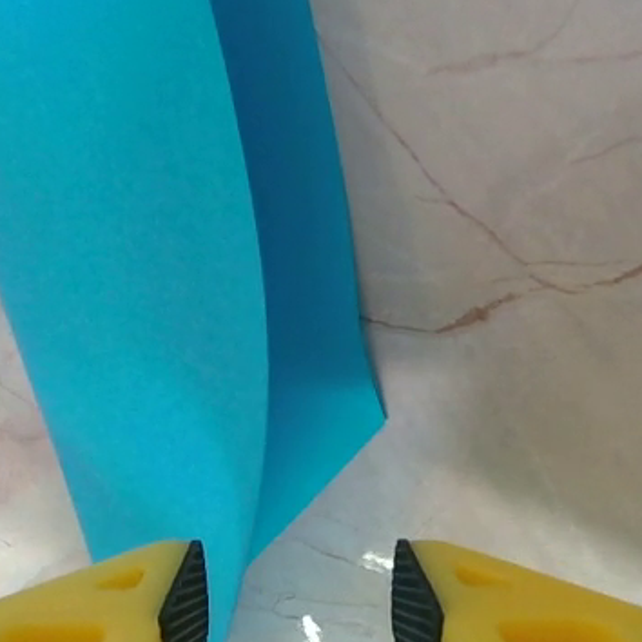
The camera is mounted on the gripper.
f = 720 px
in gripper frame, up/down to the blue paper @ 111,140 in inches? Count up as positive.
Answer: 1.8
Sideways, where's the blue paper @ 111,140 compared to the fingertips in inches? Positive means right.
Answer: -1.1
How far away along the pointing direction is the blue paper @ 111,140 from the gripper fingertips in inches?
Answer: 1.7
